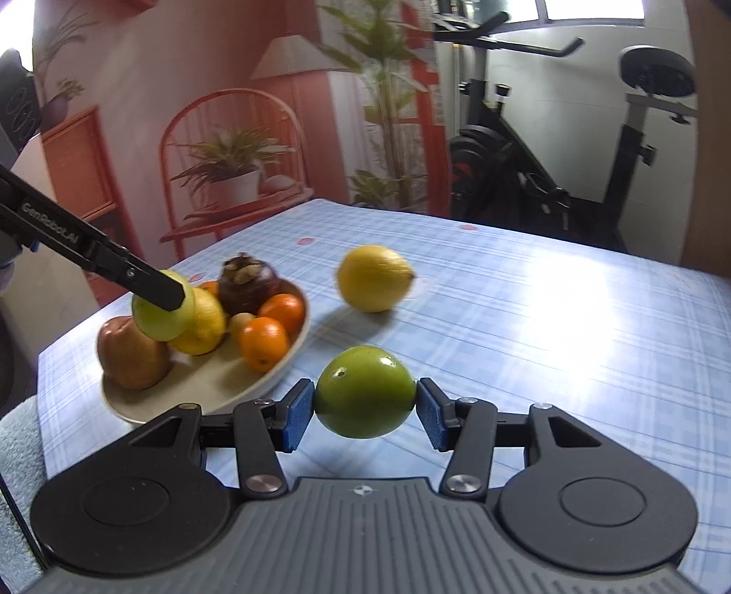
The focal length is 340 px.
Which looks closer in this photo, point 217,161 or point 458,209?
point 217,161

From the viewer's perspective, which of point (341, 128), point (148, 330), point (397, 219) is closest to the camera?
point (148, 330)

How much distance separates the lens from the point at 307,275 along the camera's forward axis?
379 mm

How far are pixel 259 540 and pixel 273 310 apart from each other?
0.232 metres

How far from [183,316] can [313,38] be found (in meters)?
0.938

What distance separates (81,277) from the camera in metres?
0.772

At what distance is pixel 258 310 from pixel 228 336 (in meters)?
0.038

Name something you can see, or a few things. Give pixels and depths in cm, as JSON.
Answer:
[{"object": "red-brown apple", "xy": [133, 354], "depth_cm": 21.3}]

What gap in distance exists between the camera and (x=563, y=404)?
17.7cm

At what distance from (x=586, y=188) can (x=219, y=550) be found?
1.349m

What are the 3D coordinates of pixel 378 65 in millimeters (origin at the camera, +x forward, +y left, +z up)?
(859, -51, 725)

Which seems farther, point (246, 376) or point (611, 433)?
point (246, 376)

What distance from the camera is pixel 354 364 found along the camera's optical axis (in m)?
0.132

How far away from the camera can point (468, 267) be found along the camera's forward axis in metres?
0.341

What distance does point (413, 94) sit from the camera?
3.104 ft

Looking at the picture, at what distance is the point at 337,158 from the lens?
0.958 meters

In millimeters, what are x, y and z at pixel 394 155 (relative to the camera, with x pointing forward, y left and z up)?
(1023, -107, 475)

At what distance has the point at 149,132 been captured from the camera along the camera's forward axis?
27.05 inches
